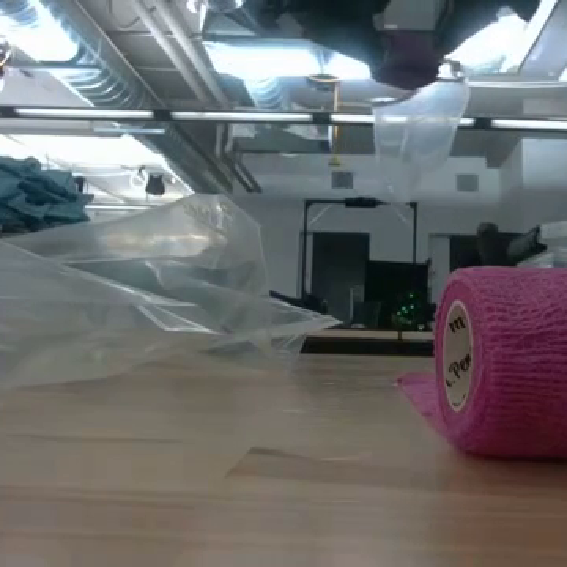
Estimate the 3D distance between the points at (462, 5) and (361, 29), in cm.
10.6
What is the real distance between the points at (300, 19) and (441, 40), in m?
0.14
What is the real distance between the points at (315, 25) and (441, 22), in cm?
13.1
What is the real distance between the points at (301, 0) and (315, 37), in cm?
4.5
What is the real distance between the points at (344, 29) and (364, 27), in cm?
4.4
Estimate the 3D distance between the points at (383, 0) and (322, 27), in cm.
10.2
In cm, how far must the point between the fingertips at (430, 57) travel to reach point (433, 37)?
2.0
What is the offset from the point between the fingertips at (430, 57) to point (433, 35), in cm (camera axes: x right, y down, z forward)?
0.2, -1.8, -1.0
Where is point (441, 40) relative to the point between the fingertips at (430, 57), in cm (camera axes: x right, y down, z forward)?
0.9, -1.0, -1.8
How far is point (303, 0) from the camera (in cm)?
43.5
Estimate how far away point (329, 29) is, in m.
0.45
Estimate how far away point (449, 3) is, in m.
0.50
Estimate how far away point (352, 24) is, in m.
0.47
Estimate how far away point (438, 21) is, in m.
0.52
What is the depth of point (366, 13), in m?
0.40
